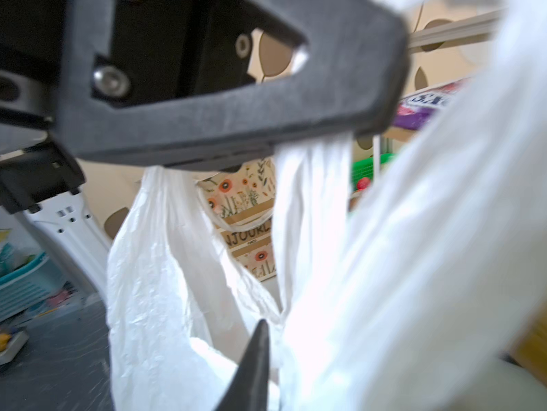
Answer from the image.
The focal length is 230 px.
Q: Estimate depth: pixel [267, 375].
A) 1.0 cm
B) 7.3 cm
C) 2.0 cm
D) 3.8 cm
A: B
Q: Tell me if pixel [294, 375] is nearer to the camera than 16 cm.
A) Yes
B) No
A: A
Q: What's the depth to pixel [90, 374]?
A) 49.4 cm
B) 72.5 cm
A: A
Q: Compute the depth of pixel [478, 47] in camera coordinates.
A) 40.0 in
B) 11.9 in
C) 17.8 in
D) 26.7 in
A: C
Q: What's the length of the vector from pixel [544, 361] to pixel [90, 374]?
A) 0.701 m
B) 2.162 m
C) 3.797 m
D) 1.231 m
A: A
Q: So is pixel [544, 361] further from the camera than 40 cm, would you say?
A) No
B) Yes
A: A
